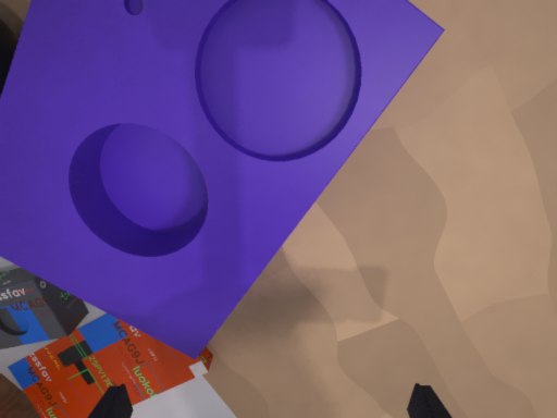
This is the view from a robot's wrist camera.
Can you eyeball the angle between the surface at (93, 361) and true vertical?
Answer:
77 degrees
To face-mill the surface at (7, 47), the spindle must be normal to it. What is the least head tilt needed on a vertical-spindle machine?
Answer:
90 degrees
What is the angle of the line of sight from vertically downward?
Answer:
22 degrees
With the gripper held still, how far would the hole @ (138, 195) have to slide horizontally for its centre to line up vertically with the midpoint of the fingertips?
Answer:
8 cm
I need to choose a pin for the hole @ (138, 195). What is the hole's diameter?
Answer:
5 cm
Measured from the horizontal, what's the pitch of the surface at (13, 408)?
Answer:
90 degrees
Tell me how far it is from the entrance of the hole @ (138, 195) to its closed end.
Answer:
2 cm
